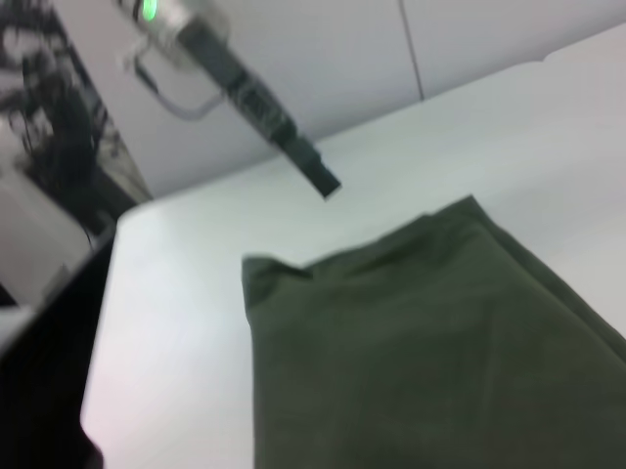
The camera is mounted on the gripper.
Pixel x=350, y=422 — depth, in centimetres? 34.5 centimetres
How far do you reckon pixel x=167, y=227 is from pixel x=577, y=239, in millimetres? 442 millimetres
